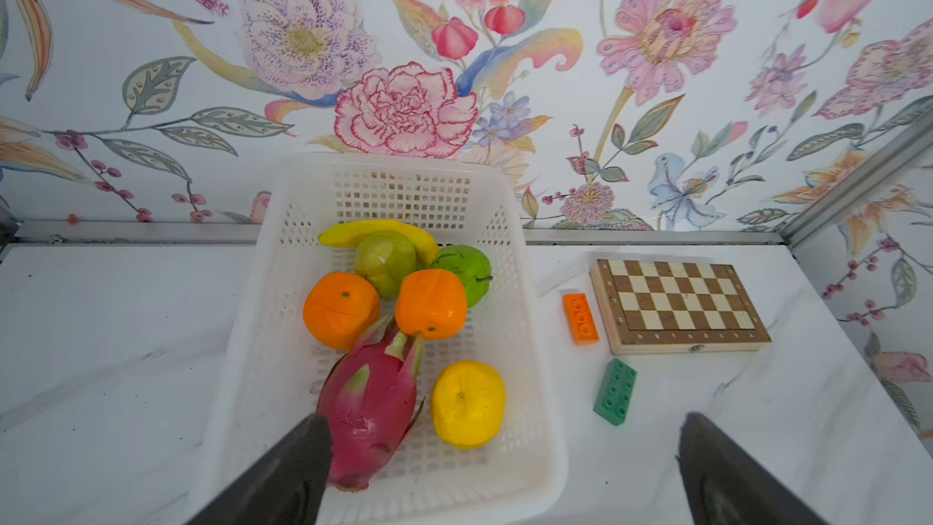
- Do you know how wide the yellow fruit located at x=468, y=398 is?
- 68mm
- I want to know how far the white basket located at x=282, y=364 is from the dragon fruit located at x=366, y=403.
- 107mm
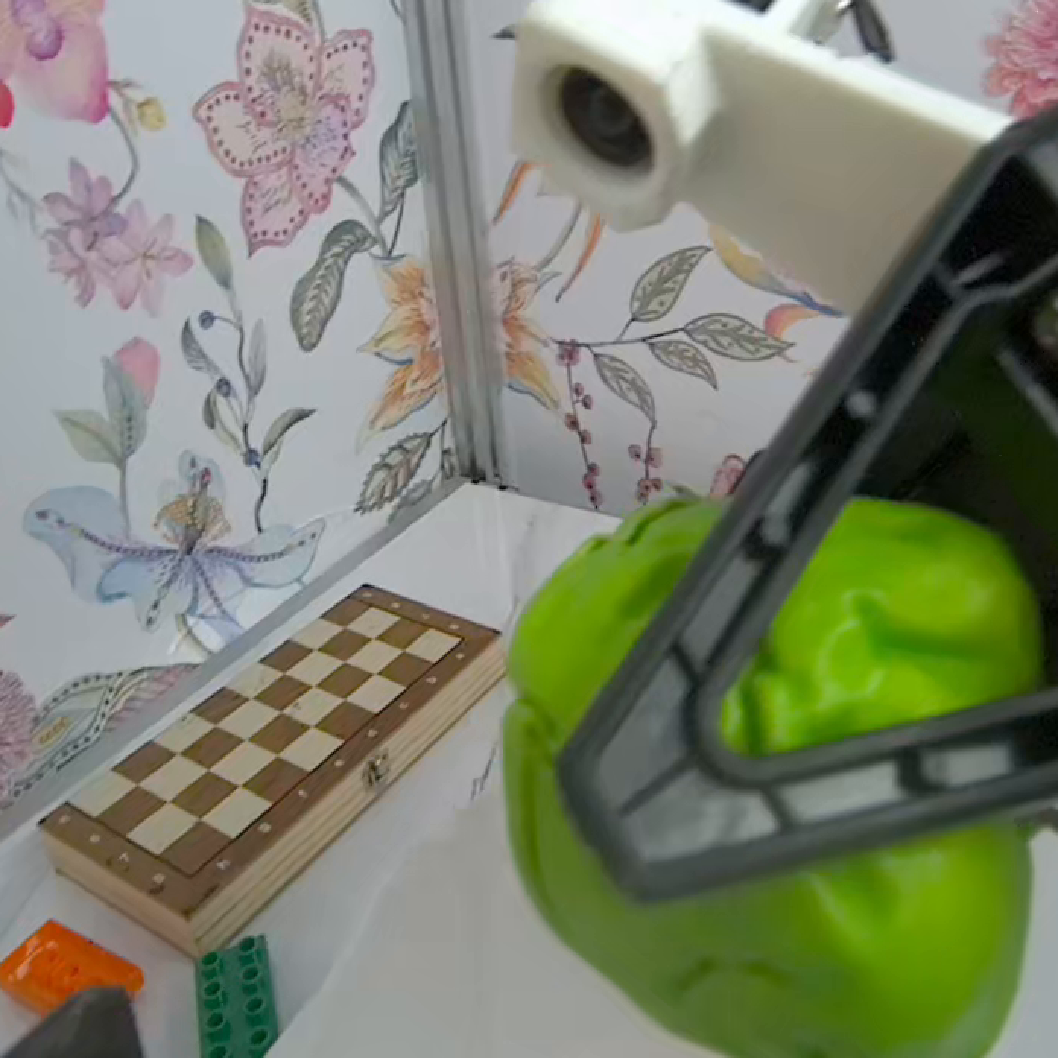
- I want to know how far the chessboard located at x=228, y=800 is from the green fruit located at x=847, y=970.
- 510mm
